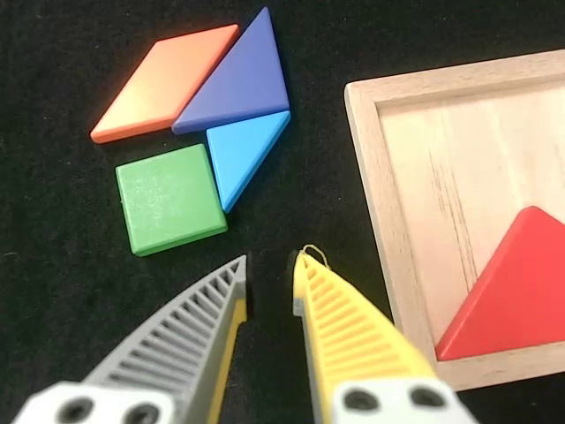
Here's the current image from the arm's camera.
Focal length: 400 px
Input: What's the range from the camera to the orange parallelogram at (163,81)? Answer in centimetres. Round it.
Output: 16 cm.
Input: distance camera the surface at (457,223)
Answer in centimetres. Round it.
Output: 15 cm.
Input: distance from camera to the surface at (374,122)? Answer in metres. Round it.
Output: 0.16 m.
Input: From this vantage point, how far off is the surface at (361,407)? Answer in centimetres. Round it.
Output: 8 cm.
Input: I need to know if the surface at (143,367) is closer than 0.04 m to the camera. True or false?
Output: False.
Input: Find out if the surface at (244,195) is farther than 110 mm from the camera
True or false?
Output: True.
